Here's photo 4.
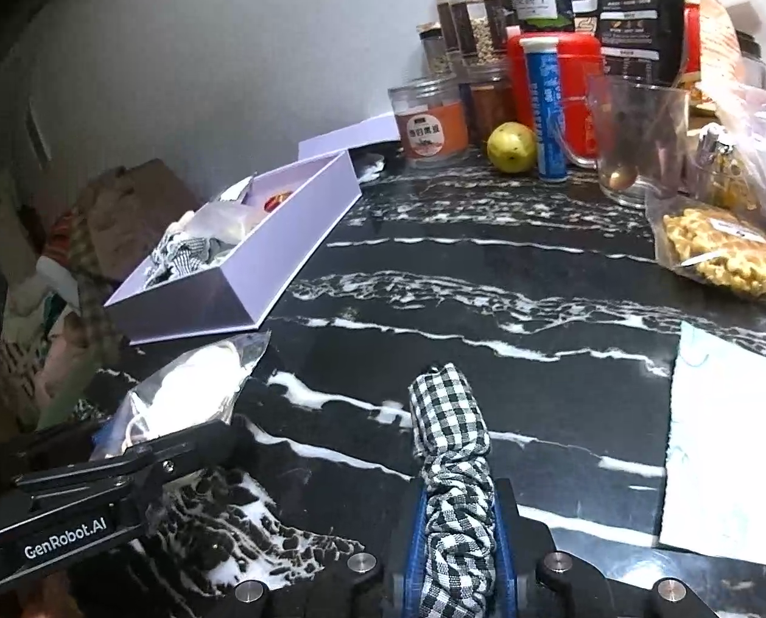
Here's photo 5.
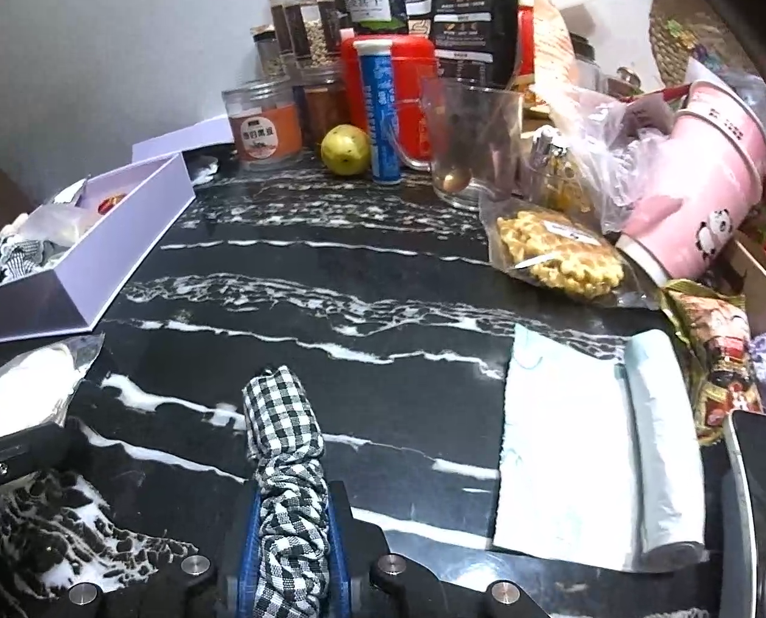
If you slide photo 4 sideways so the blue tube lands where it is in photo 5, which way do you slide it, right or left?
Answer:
Left.
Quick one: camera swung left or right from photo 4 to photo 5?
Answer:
Right.
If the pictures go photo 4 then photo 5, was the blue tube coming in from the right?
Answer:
Yes.
